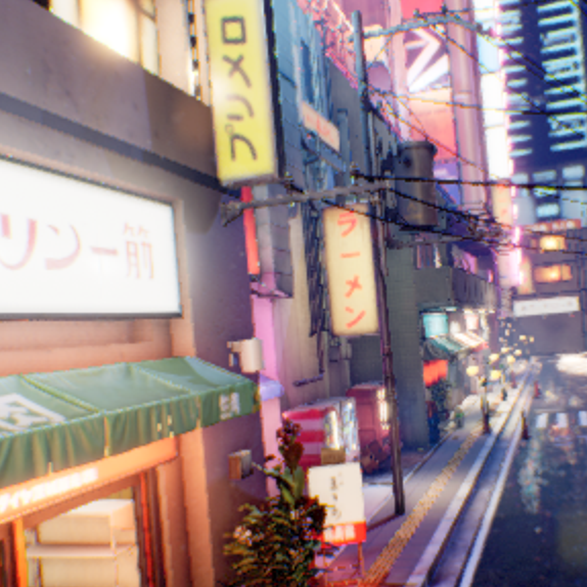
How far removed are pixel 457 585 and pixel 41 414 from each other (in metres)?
6.86

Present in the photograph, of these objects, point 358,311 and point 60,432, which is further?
point 358,311

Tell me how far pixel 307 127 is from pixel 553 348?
52.0m

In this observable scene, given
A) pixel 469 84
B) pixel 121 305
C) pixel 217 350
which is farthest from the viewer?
pixel 469 84

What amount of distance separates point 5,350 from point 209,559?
3432mm

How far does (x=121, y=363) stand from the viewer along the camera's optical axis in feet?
22.0

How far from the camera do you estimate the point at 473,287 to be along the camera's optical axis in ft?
79.6

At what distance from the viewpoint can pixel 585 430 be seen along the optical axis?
20051 millimetres

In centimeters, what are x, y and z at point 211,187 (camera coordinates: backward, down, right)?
(-867, -135, -98)

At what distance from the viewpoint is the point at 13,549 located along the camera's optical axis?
5.77 m

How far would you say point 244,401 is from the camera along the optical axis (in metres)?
7.26

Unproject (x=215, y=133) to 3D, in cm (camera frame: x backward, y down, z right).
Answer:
(-893, -208, -95)

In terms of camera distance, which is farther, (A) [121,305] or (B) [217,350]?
(B) [217,350]

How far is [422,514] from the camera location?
12367 millimetres

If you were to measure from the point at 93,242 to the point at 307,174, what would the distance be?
1062 cm

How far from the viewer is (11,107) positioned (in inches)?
226

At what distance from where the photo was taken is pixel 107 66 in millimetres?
6977

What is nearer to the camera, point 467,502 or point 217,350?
point 217,350

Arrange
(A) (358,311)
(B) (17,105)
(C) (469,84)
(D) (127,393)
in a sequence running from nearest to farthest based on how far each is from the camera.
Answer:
(B) (17,105)
(D) (127,393)
(A) (358,311)
(C) (469,84)

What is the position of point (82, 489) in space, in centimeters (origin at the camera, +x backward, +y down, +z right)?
(-629, 182, -189)

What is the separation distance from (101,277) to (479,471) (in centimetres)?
1189

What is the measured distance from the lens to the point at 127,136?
716cm

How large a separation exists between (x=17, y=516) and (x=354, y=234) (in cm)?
1213
